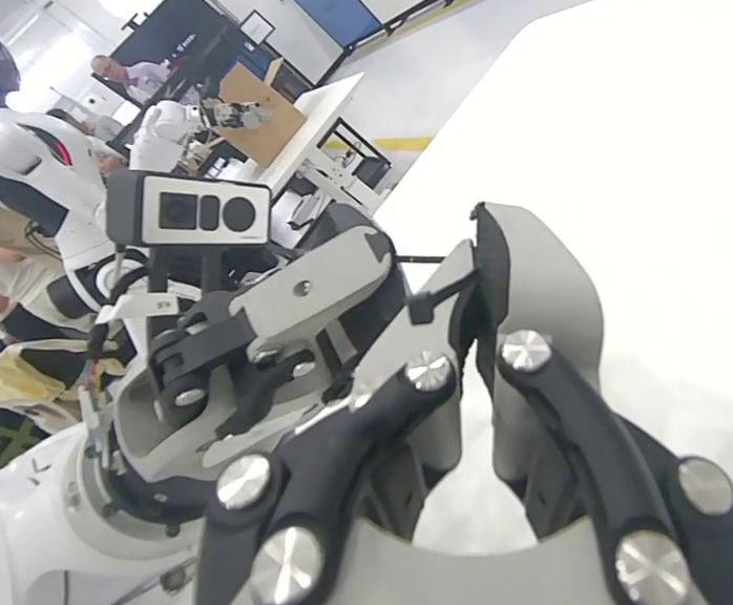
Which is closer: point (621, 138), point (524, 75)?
Point (621, 138)

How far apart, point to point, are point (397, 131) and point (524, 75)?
243.3cm

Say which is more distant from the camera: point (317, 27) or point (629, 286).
Point (317, 27)

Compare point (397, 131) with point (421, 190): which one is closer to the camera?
Point (421, 190)

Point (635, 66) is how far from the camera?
35.3cm

